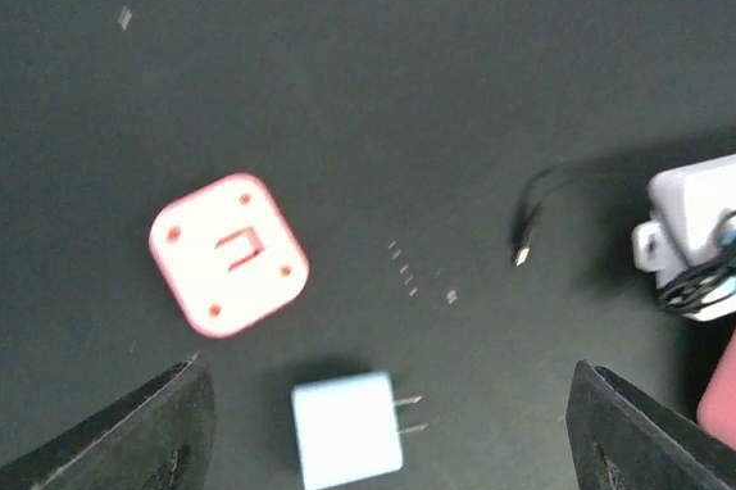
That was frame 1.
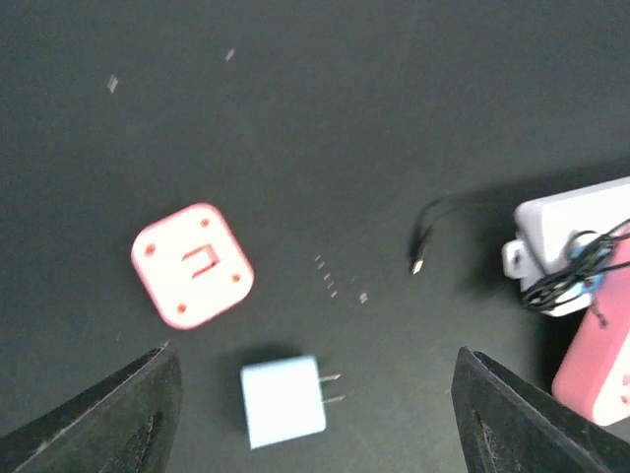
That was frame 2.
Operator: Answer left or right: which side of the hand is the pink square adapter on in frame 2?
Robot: Left.
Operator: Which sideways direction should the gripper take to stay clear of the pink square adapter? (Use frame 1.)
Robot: Right.
